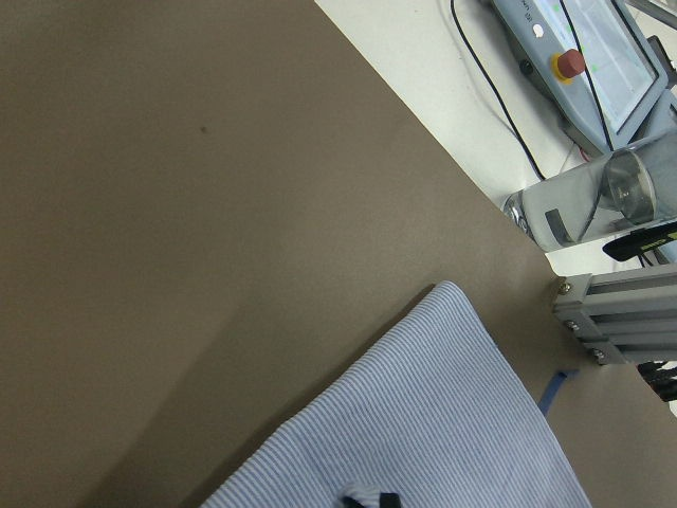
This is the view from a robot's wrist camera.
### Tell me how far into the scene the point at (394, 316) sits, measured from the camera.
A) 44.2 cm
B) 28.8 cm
B

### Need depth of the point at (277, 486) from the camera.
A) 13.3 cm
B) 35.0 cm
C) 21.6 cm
C

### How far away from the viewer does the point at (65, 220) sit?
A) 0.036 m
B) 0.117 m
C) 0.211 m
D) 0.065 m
C

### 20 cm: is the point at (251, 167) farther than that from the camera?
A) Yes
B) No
A

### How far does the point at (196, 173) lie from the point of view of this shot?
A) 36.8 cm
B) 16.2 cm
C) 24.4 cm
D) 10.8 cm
C

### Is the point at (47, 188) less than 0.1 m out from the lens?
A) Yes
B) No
B

